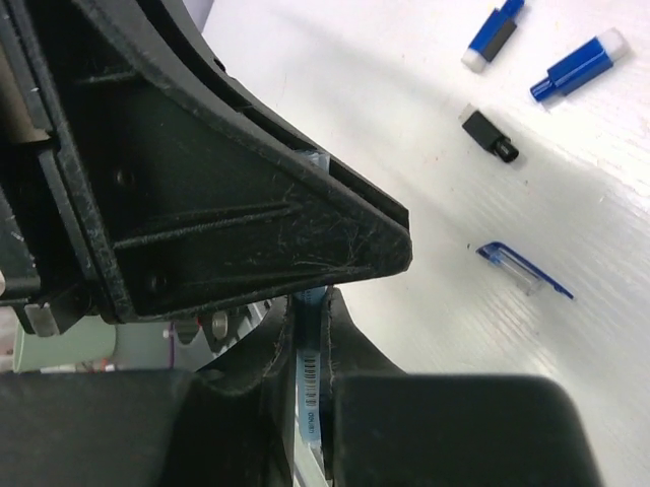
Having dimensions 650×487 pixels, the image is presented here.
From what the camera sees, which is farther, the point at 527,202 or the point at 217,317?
the point at 217,317

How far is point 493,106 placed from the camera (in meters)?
0.224

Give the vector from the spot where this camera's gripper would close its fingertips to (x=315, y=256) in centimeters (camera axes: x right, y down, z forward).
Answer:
(0.2, -1.6, -3.3)

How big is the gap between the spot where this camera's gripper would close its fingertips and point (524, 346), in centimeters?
11.9

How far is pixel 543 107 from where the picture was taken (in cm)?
20.3

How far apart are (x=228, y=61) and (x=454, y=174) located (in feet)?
1.165

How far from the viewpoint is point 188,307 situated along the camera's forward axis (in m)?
0.114

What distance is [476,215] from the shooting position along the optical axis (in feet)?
0.738

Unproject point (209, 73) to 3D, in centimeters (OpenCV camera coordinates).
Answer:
(-3.5, -5.1, 11.9)

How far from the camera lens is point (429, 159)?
9.94 inches

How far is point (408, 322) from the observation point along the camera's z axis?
0.252 m

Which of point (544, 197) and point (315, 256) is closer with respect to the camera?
point (315, 256)

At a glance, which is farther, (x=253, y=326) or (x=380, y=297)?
(x=253, y=326)

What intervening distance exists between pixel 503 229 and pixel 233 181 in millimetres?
160

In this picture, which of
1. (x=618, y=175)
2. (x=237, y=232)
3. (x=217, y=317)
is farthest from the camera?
(x=217, y=317)

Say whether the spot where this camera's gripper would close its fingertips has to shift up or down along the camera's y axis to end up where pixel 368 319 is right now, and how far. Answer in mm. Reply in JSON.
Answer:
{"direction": "down", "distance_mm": 31}

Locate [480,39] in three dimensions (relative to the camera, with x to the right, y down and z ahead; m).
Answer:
(0.085, -0.115, 0.220)

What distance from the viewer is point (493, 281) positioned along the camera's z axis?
214mm

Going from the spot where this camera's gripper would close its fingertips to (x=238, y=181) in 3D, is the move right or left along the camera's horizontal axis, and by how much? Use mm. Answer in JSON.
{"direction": "left", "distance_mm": 18}

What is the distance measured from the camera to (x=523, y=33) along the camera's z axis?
0.214m

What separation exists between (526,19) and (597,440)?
211 mm

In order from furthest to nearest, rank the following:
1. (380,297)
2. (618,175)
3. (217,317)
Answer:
(217,317) → (380,297) → (618,175)

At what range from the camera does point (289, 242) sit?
0.113 m

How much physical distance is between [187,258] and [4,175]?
4.6cm

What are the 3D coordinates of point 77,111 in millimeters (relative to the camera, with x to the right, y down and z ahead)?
(-56, -31, 90)

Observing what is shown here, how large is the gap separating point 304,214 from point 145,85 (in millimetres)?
50

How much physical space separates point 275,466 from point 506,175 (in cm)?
19.6
